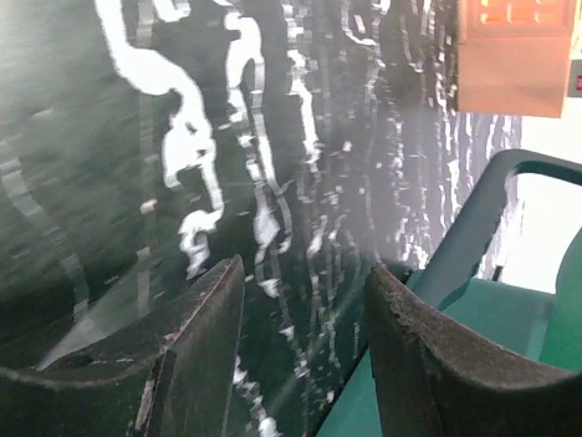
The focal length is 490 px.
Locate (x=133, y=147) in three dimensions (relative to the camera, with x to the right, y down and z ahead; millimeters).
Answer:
(-47, -21, 147)

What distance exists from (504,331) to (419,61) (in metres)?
0.196

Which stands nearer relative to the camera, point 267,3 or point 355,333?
point 267,3

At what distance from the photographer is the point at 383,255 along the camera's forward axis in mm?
341

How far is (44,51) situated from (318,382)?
9.06 inches

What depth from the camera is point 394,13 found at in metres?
0.290

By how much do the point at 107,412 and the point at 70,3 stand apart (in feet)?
0.358

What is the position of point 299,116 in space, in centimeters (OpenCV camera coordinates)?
(0.4, -4.6, 22.1)

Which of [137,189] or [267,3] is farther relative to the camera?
[267,3]

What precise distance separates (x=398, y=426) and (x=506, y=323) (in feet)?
0.906

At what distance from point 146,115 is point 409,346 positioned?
106mm

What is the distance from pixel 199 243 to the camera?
0.180 meters

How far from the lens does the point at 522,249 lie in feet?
3.321

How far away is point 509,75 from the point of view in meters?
0.402

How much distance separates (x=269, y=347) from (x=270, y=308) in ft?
0.067

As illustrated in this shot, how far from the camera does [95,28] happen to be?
0.425 ft

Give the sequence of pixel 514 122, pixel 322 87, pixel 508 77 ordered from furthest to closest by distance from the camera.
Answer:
pixel 514 122
pixel 508 77
pixel 322 87

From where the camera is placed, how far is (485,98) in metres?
0.426

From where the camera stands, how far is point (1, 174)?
117 millimetres

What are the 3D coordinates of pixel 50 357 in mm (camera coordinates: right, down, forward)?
(-66, 38, 136)

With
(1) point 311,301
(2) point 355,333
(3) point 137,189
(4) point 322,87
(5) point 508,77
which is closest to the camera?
(3) point 137,189

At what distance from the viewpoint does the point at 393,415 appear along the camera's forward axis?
99 millimetres

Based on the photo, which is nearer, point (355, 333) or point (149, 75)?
point (149, 75)
